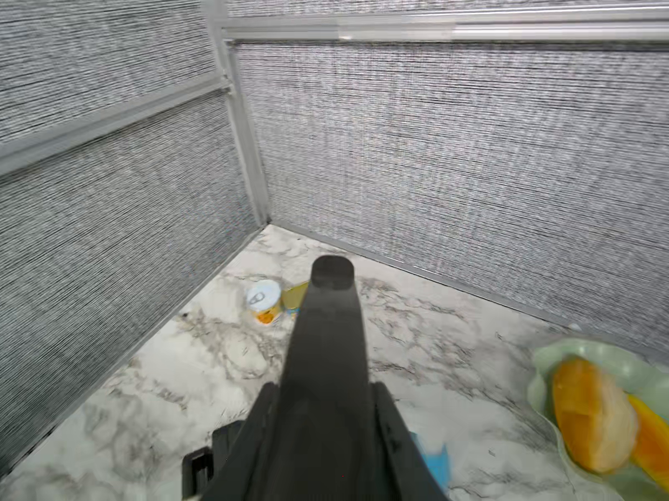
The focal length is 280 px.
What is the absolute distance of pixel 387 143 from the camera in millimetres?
569

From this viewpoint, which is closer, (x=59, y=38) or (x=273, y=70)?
(x=59, y=38)

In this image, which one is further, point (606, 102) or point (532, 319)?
point (532, 319)

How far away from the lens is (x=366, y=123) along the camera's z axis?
22.31 inches

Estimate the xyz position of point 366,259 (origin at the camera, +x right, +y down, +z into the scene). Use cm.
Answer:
(8.2, 2.0, 73.3)

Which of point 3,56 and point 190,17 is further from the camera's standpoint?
point 190,17

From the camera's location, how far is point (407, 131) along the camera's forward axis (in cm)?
53.6

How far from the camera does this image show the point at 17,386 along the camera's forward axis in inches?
18.23

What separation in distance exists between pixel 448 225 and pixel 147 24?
666mm

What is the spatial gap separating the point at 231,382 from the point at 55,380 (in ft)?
1.077

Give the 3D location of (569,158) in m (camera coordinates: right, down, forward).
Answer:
(0.354, -0.131, 0.433)

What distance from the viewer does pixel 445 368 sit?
0.528 metres

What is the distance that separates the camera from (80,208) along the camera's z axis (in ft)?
1.530

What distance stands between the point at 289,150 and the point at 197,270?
0.378 metres

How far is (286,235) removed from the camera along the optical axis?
2.682ft

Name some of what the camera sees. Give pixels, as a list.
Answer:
- black spray nozzle (330, 330)

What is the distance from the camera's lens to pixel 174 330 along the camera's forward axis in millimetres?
607

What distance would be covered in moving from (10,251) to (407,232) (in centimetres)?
71.3
